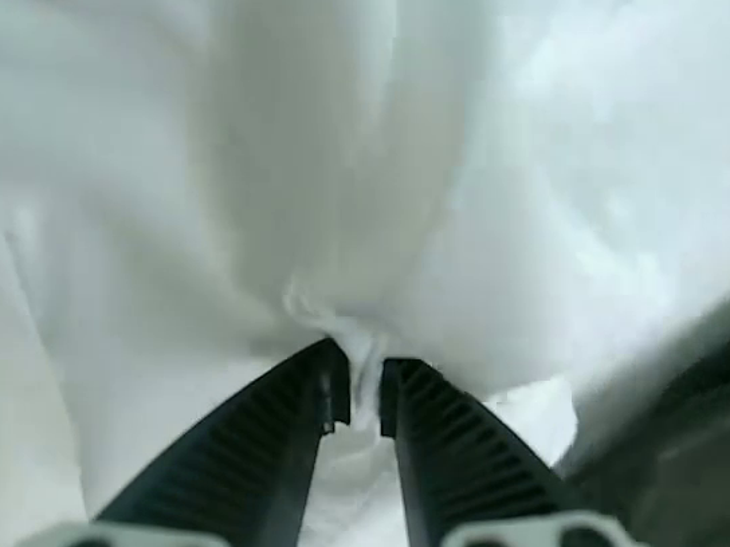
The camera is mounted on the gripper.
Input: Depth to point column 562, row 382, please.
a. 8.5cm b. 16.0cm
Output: b.
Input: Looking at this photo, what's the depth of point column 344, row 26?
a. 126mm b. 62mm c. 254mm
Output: a.
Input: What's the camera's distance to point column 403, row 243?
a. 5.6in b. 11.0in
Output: a.
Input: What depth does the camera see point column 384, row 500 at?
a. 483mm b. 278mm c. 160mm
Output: c.
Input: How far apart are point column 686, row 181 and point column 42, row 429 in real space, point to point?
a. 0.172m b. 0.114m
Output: a.
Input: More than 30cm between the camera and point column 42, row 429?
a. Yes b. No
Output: b.
